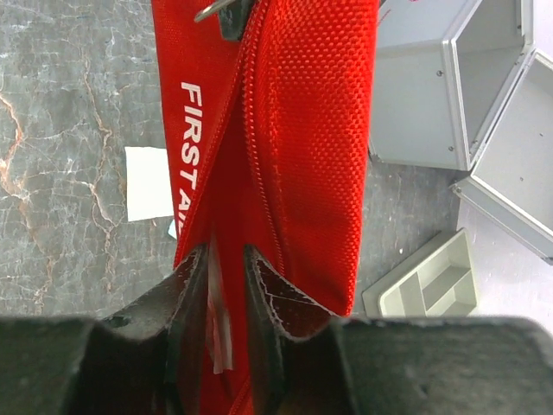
axial distance tip to the red first-aid pouch - 0.009 m
lateral move to align with the red first-aid pouch - right by 0.012 m
